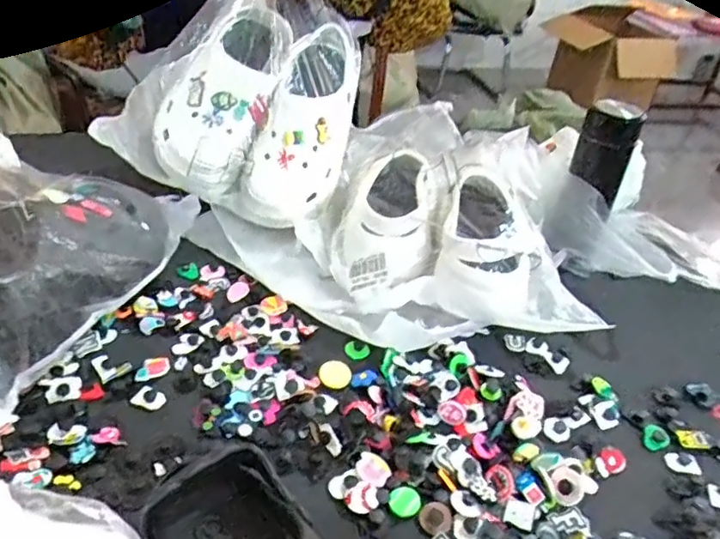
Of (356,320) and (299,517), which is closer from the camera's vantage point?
(299,517)

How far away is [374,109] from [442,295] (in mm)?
960

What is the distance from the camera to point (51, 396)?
0.512 meters

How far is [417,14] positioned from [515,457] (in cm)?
59.5

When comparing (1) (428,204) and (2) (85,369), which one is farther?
(1) (428,204)

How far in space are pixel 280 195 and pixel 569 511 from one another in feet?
1.428

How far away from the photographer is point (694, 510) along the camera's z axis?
478 millimetres

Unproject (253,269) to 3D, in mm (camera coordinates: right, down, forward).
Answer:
(-119, 0, 669)

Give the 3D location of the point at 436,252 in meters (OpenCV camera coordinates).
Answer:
(0.085, -0.018, 0.665)

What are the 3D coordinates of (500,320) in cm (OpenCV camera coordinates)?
(14.2, 5.2, 60.9)

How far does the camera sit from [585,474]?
0.475 metres

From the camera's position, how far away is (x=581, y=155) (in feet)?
2.421

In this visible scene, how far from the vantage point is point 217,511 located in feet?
1.288

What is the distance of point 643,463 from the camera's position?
1.708 feet

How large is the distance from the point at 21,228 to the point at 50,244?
0.082 feet

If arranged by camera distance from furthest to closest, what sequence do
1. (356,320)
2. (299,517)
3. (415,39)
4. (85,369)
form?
(415,39), (356,320), (85,369), (299,517)

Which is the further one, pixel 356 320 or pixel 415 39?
pixel 415 39

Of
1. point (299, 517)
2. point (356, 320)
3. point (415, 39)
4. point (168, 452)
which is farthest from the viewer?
point (415, 39)

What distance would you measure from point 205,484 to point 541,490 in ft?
0.838

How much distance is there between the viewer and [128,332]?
23.13 inches

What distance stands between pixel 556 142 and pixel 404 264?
34.2 cm

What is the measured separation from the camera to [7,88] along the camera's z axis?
1.850 m

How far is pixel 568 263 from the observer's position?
0.748 meters
